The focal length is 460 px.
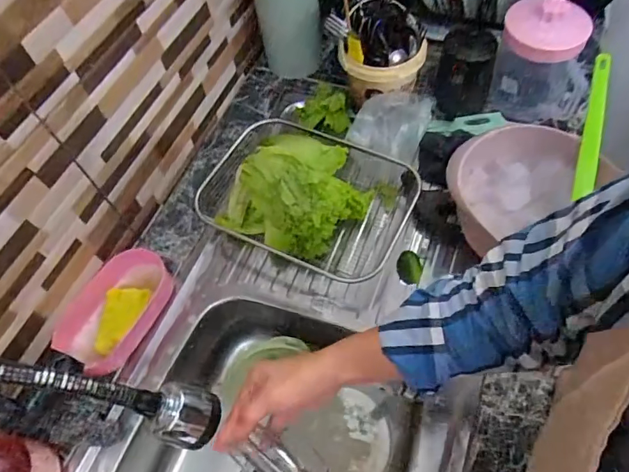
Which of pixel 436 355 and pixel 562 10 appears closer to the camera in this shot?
pixel 436 355

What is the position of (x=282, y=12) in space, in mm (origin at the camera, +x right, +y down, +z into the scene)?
(-55, -389, 813)

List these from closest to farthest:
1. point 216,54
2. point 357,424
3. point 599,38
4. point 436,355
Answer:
point 436,355, point 357,424, point 216,54, point 599,38

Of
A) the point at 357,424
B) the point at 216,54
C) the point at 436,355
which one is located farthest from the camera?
the point at 216,54

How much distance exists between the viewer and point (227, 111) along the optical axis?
0.816 meters

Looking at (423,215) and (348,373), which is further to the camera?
(423,215)

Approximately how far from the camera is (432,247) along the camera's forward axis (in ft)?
2.180

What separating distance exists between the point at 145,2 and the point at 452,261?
20.46 inches

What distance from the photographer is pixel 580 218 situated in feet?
1.118

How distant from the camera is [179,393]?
39.6 cm

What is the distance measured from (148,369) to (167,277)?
0.123 metres

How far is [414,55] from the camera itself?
678 mm

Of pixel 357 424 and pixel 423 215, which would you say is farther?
pixel 423 215

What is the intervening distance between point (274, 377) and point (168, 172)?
406mm

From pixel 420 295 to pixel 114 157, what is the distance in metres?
0.421

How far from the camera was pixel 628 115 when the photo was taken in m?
1.010

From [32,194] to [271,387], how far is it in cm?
32.7

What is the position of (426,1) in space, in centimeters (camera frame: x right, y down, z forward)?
(21.3, -44.4, 86.9)

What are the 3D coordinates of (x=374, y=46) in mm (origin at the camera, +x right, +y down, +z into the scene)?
(89, -277, 675)

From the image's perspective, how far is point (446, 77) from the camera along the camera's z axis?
2.662ft

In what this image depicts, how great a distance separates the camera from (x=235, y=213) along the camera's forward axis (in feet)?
2.207

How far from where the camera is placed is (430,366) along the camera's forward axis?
16.88 inches

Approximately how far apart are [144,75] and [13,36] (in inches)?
7.22
